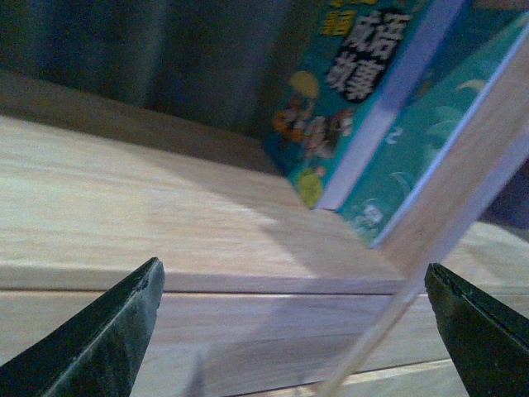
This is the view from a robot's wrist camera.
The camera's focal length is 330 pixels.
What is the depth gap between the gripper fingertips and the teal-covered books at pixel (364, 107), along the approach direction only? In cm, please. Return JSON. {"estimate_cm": 23.0}
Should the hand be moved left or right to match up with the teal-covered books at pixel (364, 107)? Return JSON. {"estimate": "right"}
